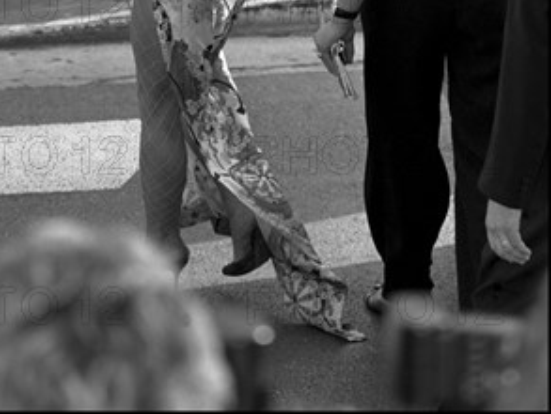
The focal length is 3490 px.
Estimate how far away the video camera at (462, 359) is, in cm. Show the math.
Edge pixels: (384, 352), (519, 352)
Real size ≈ 14.9 cm
Apparent size = 519 − 384 = 135 px
Depth = focal length × real size ÷ apparent size = 3490 × 14.9 ÷ 135 = 385.2 cm
